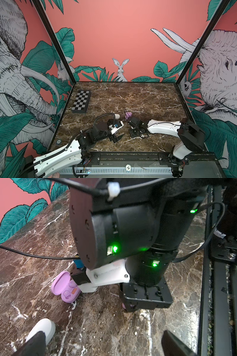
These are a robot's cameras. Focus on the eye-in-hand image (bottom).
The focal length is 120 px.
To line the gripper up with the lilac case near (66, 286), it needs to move 8.9 centimeters left.
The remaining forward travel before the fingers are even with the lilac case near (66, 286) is 18.8 centimeters.
